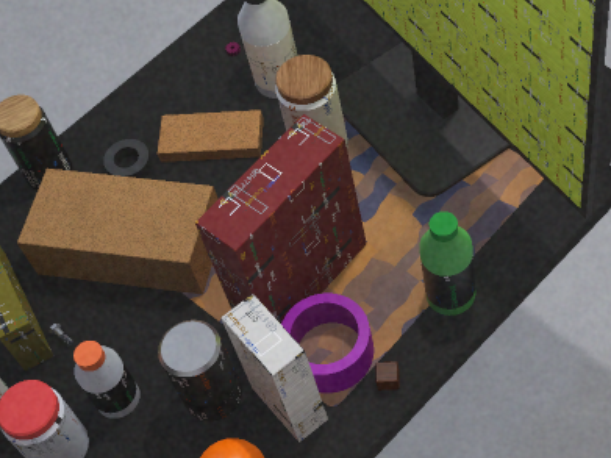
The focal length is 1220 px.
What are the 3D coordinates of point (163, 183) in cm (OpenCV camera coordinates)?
(-16.7, -5.3, 145.6)

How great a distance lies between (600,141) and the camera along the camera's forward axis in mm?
1484

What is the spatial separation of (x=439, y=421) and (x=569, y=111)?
1.194 metres

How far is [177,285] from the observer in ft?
4.744

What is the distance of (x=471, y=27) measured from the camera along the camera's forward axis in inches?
49.94

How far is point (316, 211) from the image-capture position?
1313 mm

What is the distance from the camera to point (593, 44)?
1.067m

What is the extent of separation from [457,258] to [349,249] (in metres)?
0.170

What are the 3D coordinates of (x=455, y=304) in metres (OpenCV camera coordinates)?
(0.168, 0.084, 1.366)

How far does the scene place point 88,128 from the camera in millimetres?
1614

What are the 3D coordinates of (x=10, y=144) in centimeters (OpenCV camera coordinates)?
(-35.0, -10.0, 148.4)

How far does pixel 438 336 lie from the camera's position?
4.516ft

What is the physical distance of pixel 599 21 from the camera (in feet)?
3.394

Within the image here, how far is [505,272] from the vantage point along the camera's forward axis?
1407mm
